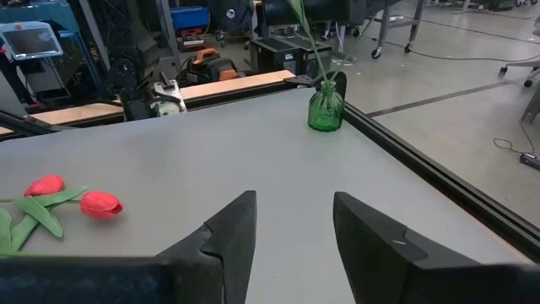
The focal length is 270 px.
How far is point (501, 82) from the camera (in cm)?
279.4
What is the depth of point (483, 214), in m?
0.32
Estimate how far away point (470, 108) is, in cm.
234.7
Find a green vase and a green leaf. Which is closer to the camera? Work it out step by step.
Green vase: at (325, 116), depth ≈ 48.6 cm
Green leaf: at (25, 203), depth ≈ 33.6 cm
Compare the depths: 33.6 < 48.6
Closer: green leaf
